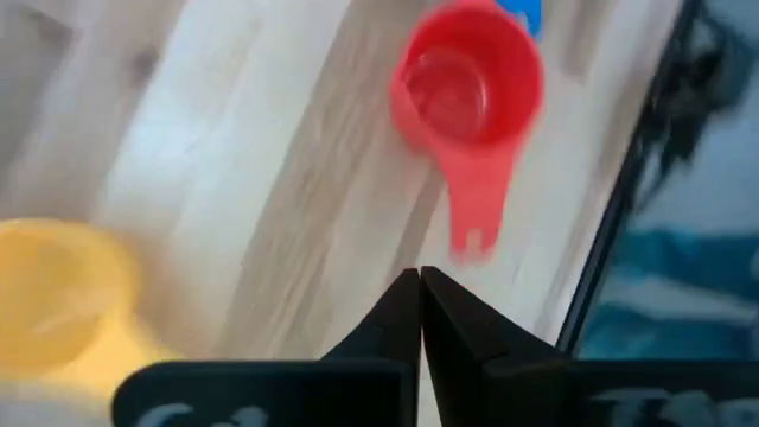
**Sweeping the red measuring cup at x=467, y=76 farther from the yellow measuring cup at x=77, y=343: fingers go on which side of the red measuring cup at x=467, y=76, left or right, in the camera view?
A: left
B: right**
A

**When the yellow measuring cup at x=77, y=343 is spotted after the red measuring cup at x=467, y=76 during a straight side-to-side glance across the photo, toward which side, right or left, is the glance moving?
A: left
B: right**
A

